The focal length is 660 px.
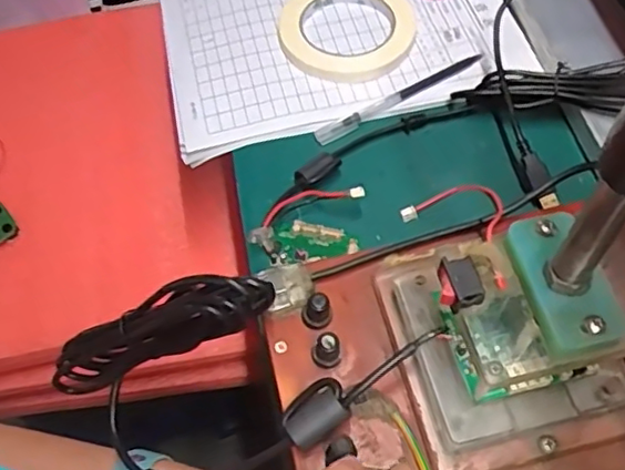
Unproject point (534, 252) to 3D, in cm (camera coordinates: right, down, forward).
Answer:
(9.7, 0.8, 28.8)

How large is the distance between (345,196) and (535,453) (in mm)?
217

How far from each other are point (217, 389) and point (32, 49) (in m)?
0.44

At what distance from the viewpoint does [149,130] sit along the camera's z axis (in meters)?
0.71

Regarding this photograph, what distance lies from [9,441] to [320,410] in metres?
0.21

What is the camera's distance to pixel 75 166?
68.1 centimetres

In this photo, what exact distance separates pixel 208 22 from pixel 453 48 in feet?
0.68

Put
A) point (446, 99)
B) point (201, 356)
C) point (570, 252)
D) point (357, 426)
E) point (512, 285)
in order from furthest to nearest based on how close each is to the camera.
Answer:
point (201, 356), point (446, 99), point (357, 426), point (512, 285), point (570, 252)

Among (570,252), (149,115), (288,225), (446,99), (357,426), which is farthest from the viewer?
(149,115)

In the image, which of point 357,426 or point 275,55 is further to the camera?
point 275,55

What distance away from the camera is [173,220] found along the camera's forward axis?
26.07 inches

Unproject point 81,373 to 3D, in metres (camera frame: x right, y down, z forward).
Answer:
(-0.138, 0.082, 0.393)

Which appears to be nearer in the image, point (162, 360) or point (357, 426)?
point (357, 426)

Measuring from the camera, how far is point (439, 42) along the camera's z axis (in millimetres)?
545

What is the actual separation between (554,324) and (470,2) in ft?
1.25

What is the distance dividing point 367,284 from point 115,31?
0.55 metres

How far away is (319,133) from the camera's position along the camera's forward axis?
1.662 ft

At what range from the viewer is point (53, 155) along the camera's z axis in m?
0.68

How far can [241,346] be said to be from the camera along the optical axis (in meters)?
0.63

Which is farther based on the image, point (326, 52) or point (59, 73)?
point (59, 73)

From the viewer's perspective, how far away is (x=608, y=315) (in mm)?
269

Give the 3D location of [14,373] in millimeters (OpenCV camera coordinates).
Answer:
(-270, 125, 600)

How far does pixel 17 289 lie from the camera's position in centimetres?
62.0
